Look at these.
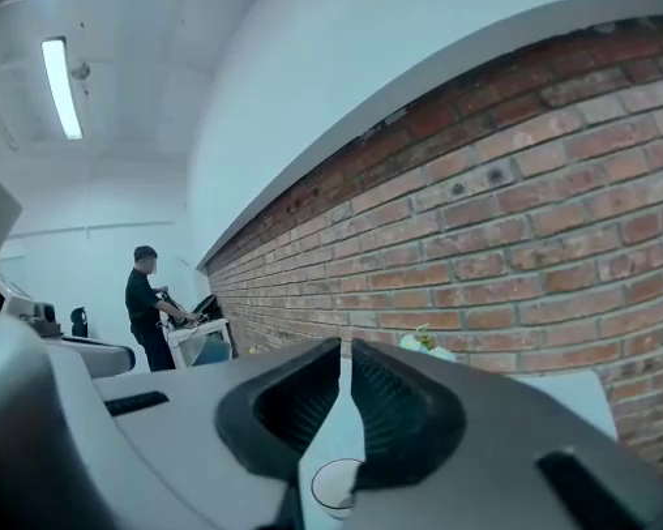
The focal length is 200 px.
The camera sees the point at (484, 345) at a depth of 36 centimeters.
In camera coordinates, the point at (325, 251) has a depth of 69 centimeters.
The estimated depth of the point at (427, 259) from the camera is 44 centimeters.
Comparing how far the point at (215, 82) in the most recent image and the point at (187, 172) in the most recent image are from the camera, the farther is the point at (187, 172) in the most recent image.
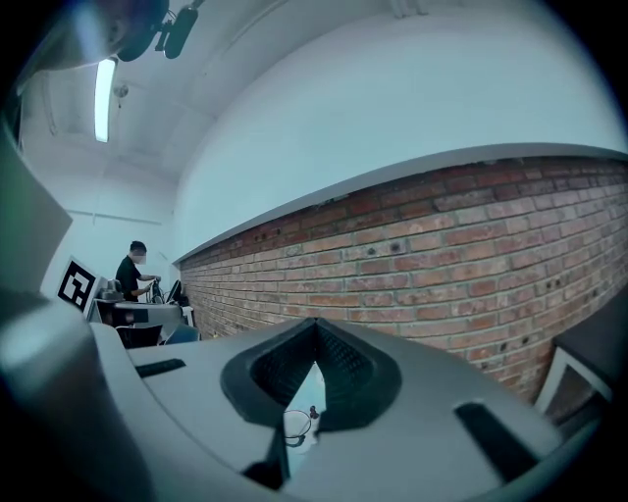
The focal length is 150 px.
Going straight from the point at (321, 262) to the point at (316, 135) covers 51 centimeters.
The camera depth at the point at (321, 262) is 62 centimeters.
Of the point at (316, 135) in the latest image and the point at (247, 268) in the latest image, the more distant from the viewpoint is the point at (247, 268) in the latest image.
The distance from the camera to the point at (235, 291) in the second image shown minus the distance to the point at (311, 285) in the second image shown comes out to 33 centimeters.
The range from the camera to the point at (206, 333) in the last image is 130 centimeters.
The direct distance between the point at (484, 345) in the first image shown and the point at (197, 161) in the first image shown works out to 253 centimeters.
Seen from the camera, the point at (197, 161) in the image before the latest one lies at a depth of 169 centimeters.
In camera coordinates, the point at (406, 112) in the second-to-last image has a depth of 39 centimeters.
